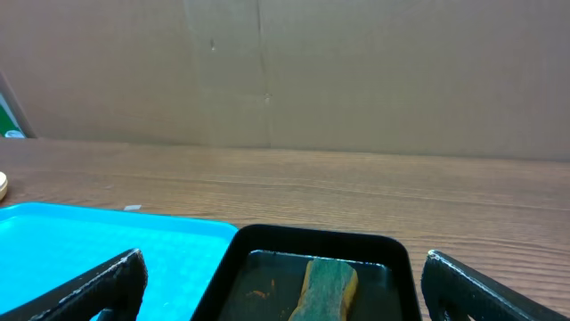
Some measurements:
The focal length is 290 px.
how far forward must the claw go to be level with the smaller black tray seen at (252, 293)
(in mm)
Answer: 143
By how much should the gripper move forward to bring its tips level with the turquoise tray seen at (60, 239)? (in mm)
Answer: 241
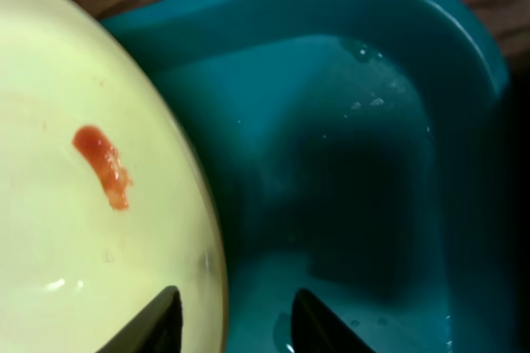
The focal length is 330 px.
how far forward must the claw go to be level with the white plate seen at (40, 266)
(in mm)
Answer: 34
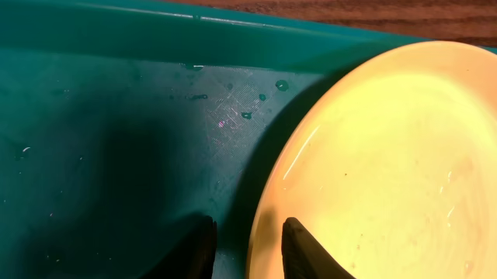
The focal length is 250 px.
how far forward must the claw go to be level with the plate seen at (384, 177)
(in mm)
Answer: 30
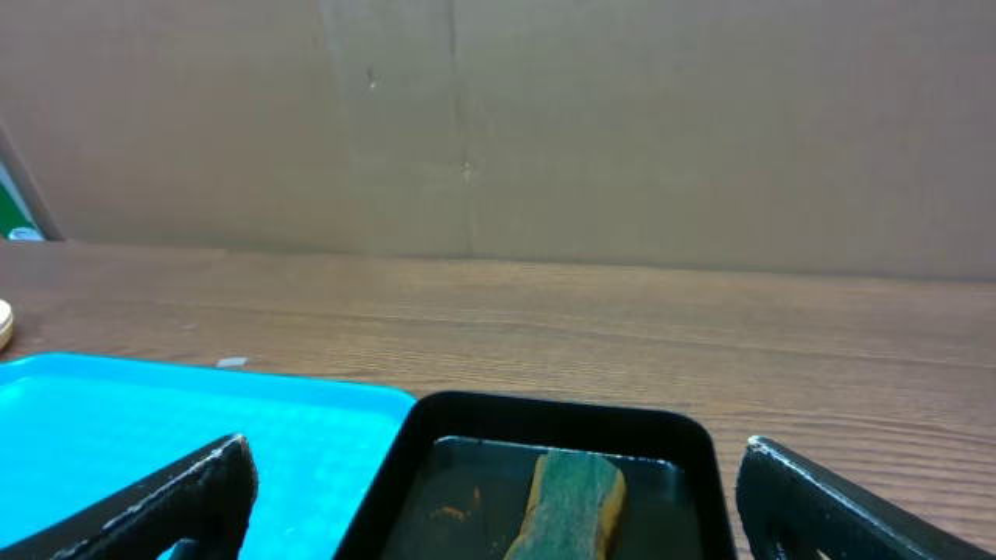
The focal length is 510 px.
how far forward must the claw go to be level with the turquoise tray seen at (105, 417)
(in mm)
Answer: 241
